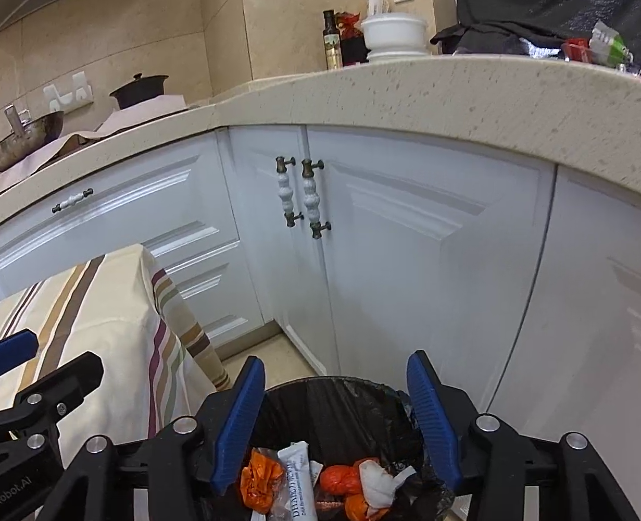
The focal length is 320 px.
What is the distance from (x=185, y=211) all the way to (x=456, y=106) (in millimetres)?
720

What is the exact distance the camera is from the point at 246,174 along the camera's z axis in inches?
28.04

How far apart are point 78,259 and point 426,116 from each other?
0.801 m

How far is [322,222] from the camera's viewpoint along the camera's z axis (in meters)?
0.475

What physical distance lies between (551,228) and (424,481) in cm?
26.4

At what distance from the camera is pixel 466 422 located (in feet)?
0.251

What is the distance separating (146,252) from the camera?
1.416 feet

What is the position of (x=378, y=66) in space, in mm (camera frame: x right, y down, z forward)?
(45, -160, 225)

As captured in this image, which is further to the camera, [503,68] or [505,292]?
[505,292]

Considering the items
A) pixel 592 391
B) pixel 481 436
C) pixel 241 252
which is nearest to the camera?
pixel 481 436

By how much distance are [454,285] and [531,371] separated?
114 millimetres

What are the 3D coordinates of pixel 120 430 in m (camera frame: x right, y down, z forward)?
(-0.150, 0.120, 0.176)

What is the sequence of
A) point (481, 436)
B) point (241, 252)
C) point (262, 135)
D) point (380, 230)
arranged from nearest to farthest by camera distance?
point (481, 436)
point (380, 230)
point (262, 135)
point (241, 252)

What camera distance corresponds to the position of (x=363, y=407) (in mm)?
364

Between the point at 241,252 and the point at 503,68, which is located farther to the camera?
the point at 241,252

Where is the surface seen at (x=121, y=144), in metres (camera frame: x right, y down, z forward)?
(-0.452, -0.269, 0.589)

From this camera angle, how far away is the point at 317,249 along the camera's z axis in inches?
20.45

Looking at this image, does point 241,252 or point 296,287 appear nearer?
point 296,287

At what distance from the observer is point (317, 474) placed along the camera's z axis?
0.346 meters

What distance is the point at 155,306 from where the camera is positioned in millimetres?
341

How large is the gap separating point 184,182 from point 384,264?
1.886 feet

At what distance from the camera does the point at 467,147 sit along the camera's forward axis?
21.8cm

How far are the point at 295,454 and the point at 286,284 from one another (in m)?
0.458
